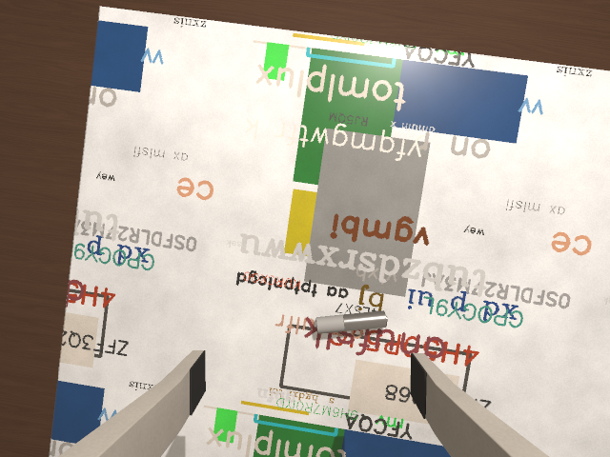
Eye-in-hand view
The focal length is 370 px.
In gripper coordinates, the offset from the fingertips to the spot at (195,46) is 7.3 centimeters left, 17.2 centimeters up and 9.5 centimeters forward.
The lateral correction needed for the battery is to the right.
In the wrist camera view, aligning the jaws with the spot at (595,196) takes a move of 18.0 centimeters right and 7.5 centimeters up.
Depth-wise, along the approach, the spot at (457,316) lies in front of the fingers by 8.9 centimeters.
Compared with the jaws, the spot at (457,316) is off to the right.
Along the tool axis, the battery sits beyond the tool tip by 8.1 centimeters.
